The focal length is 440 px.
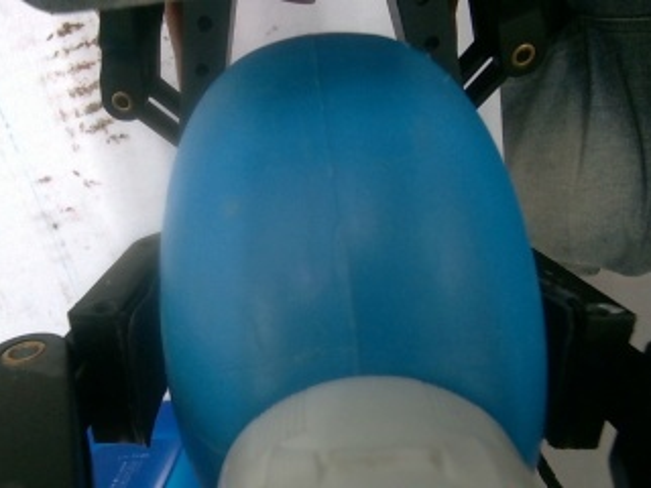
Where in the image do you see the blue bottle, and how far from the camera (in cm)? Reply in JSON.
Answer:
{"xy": [340, 253], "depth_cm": 5.8}

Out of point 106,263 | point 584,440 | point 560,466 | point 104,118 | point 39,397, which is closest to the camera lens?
point 39,397

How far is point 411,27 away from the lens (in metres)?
0.097

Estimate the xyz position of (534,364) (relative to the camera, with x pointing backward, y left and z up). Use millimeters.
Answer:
(-64, -29, -17)

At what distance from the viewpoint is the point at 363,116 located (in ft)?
0.206

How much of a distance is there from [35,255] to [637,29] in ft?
1.593

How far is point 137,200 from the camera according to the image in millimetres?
279

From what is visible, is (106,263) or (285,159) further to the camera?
(106,263)

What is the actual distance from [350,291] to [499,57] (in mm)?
78

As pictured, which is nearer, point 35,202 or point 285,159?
point 285,159

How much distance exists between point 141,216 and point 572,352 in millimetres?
265

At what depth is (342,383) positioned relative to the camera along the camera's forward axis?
0.057 m

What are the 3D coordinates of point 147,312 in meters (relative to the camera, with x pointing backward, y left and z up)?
(-0.076, 0.032, -0.012)

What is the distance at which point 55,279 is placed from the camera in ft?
0.970

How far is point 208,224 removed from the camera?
60 mm

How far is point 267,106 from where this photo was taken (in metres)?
0.064

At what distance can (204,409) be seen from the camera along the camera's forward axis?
0.059m
